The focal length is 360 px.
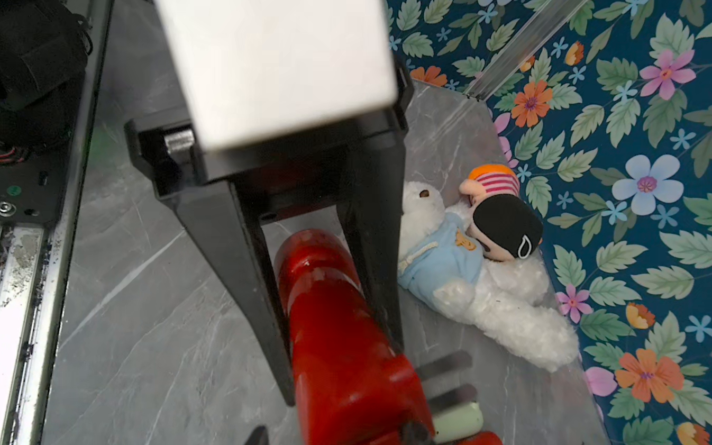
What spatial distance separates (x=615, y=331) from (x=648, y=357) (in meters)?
0.052

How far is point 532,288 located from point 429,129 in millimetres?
315

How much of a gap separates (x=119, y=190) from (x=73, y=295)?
113 mm

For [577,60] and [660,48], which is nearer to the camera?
[660,48]

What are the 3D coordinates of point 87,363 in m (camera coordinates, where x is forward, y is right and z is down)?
(0.289, -0.237, 0.116)

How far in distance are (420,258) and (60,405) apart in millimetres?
367

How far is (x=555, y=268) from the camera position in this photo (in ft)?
2.255

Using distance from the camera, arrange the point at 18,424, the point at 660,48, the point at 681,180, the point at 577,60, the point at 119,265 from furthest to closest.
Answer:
the point at 577,60 → the point at 660,48 → the point at 681,180 → the point at 119,265 → the point at 18,424

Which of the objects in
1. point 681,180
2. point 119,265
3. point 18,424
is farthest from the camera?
point 681,180

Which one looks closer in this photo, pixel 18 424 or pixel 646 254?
pixel 18 424

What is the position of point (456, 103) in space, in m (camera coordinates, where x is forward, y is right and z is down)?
(0.751, 0.199, -0.222)

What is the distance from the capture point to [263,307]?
111mm

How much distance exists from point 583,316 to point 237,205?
0.694m

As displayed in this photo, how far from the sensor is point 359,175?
11.7 cm

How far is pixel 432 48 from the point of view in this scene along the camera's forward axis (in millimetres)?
749

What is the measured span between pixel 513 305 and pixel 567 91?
0.463 meters

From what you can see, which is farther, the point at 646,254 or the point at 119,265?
the point at 646,254

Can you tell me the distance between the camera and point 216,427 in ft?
1.037

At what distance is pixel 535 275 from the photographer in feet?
1.681

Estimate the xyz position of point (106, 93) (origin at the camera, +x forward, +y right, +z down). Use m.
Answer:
(0.405, -0.296, -0.142)

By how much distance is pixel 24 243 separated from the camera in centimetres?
30.3

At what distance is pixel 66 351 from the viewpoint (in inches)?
11.27

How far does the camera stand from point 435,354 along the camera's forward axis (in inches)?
18.58
